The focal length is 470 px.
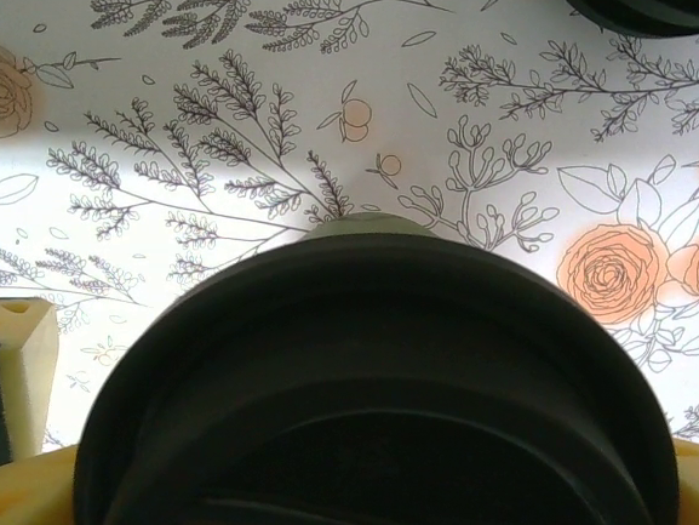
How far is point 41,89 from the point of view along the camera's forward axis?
0.159 m

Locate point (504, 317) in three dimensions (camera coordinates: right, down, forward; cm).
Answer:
(2.2, 0.8, 6.6)

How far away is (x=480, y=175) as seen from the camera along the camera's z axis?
0.161m

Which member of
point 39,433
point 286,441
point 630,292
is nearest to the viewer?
point 286,441

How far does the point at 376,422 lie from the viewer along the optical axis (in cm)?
6.3

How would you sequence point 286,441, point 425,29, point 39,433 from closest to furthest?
point 286,441, point 39,433, point 425,29

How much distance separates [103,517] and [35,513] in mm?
10

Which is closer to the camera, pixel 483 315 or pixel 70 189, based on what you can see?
pixel 483 315

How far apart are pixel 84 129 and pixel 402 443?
0.155 m

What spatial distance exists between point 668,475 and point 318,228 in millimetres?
123

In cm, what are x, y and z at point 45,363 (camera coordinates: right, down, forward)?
(-6.7, 2.2, 10.6)

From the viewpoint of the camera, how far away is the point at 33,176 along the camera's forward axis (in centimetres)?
16.8

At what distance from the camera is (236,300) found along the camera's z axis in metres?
0.066

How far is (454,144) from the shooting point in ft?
0.520

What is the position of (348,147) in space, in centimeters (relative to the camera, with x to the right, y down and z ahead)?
(0.0, -3.9, 16.0)

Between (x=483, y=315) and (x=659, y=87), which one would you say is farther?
(x=659, y=87)

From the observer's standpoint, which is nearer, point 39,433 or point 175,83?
point 39,433

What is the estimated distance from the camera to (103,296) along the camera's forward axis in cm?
17.9

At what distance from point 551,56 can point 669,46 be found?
0.037m

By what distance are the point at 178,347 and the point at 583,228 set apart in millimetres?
146

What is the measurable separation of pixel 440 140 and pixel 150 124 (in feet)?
0.319

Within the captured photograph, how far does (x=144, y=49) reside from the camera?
0.155 metres

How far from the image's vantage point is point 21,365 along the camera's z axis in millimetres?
88
